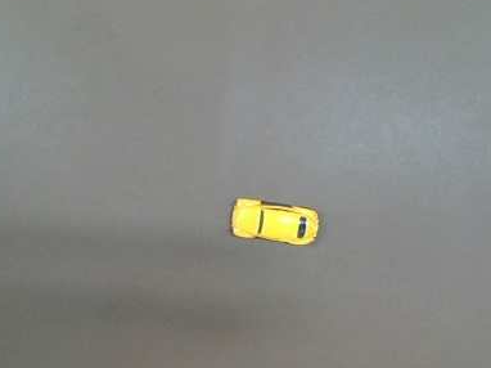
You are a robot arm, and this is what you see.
| the yellow beetle car @ column 289, row 224 camera depth | 23 in |
| the yellow beetle car @ column 289, row 224 size along longest axis | 4 in |
